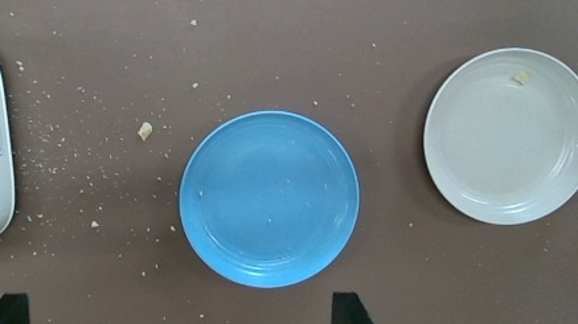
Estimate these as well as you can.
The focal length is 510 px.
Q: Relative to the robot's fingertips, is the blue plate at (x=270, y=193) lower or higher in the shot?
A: Higher
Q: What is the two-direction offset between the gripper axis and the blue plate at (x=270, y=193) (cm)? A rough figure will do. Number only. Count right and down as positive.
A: (7, 7)
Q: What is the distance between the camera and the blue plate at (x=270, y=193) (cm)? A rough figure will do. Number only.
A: 58
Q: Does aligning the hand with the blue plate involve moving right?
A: Yes
